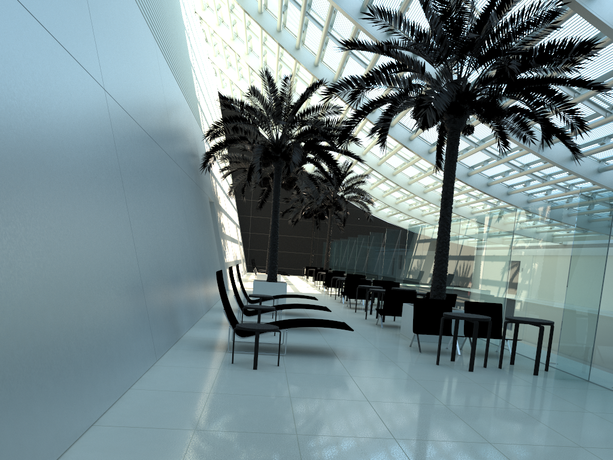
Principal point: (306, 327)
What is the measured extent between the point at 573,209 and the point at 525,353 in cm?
257

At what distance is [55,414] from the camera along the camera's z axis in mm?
3513

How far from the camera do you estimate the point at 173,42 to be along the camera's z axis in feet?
46.2

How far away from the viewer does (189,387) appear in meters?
5.47

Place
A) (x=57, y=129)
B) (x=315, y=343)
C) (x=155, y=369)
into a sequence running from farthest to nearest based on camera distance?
1. (x=315, y=343)
2. (x=155, y=369)
3. (x=57, y=129)

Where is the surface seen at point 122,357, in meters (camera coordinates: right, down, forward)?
(-1.83, 0.30, 5.18)

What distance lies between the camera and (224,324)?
1035cm

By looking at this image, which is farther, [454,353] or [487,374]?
[454,353]

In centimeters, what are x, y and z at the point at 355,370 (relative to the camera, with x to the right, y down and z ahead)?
(65, 58, 696)

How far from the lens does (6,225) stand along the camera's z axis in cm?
324

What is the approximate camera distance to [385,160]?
85.1 feet

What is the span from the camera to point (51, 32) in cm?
461

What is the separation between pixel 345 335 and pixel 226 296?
290 cm

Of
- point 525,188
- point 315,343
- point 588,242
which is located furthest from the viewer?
point 525,188

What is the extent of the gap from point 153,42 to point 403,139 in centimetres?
1311

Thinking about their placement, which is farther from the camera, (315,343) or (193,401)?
(315,343)

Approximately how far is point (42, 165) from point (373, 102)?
324 inches

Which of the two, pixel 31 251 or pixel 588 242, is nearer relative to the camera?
pixel 31 251

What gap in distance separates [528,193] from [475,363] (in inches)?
663

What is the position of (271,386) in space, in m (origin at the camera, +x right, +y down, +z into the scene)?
(-0.39, 0.65, 5.80)

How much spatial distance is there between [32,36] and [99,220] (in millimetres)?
1599

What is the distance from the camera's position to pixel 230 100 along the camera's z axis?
50.5 feet

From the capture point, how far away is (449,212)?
1027cm
